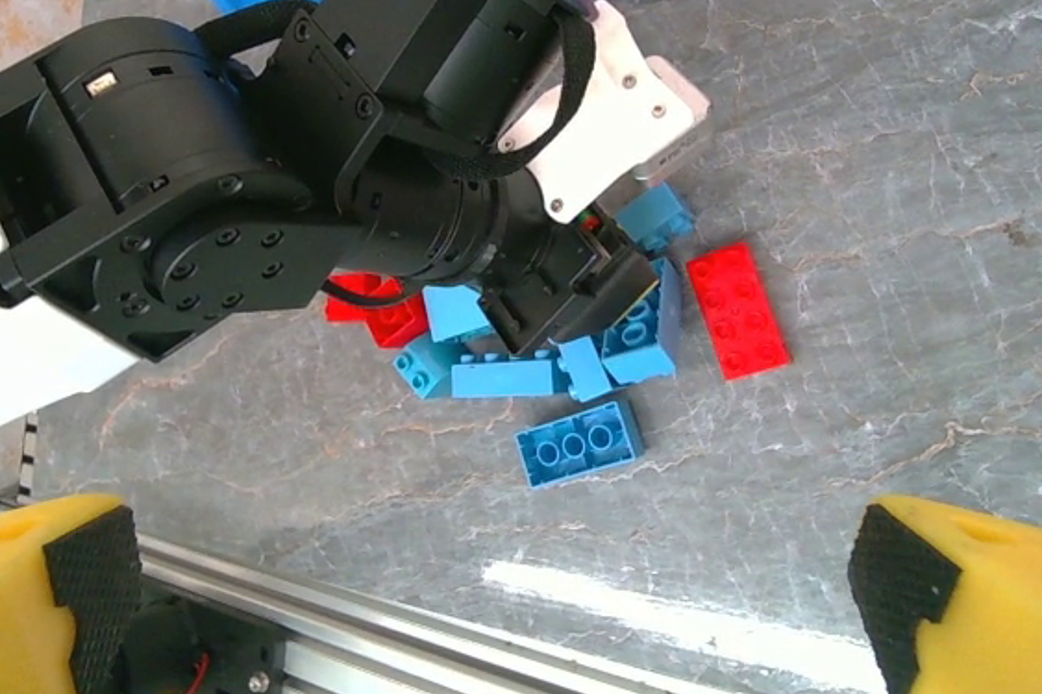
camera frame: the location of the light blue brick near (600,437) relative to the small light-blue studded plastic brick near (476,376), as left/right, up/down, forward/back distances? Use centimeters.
6.7 right, 2.9 down and 2.3 back
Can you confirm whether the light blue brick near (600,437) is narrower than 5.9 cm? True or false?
True
